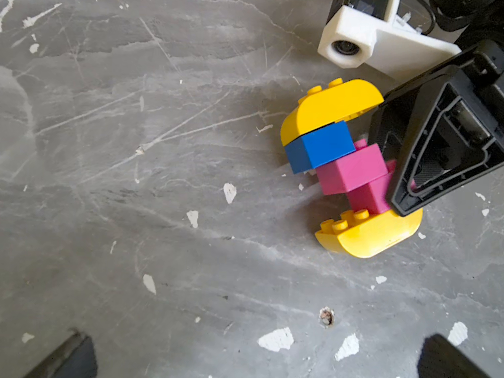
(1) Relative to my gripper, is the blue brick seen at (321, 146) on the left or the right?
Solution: I'm going with right.
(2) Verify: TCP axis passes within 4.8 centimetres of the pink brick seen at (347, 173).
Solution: No
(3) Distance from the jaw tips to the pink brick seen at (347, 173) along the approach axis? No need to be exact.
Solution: Close to 12 centimetres.
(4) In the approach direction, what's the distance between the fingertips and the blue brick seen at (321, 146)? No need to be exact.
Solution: I'd say 13 centimetres.
